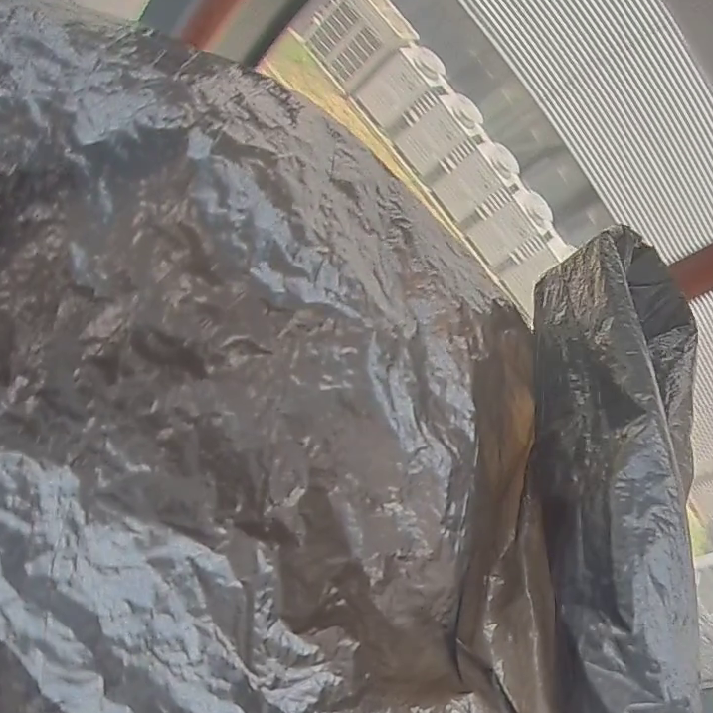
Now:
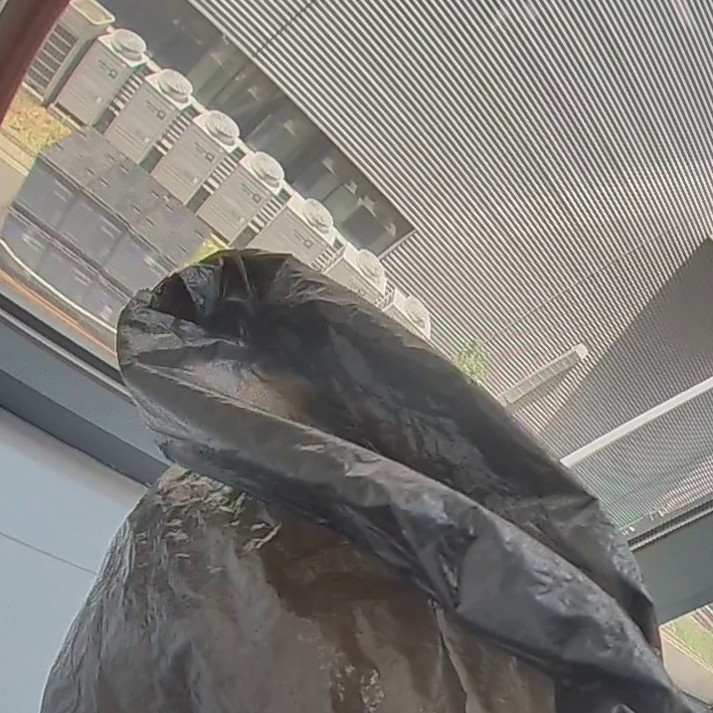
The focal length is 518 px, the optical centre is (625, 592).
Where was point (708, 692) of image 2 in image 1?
out of view
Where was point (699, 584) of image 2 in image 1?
out of view
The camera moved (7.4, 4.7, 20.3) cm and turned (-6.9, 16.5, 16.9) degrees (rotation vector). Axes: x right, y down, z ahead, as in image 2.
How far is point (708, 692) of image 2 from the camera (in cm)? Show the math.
Same point in image 1: out of view, so can't triangulate
Depth by eye ≈ 216.9 cm
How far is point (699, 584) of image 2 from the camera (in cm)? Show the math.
Same point in image 1: out of view, so can't triangulate
Depth by eye ≈ 94.0 cm
